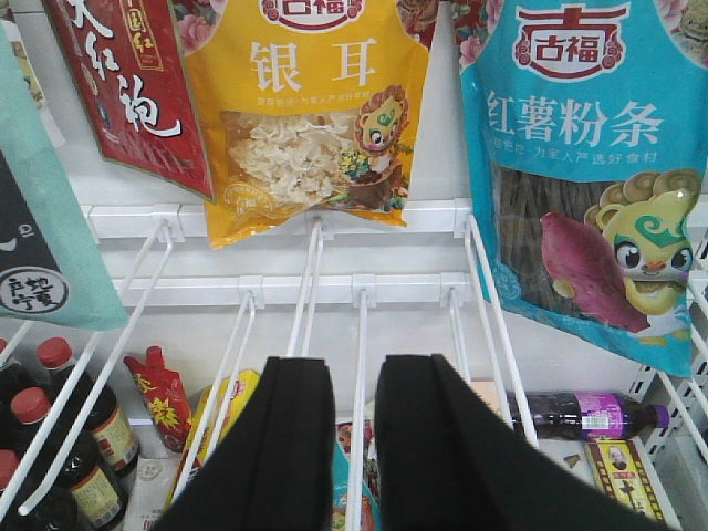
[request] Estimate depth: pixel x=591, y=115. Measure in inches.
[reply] 14.4 in
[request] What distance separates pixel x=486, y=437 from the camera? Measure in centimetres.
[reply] 7.8 cm
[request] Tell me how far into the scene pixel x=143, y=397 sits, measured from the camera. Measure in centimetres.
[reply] 69.7 cm
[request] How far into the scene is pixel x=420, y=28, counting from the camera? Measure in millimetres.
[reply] 404 mm
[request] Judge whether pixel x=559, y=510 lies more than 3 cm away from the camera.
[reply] yes
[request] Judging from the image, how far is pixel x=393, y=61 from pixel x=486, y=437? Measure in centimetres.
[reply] 36.1 cm
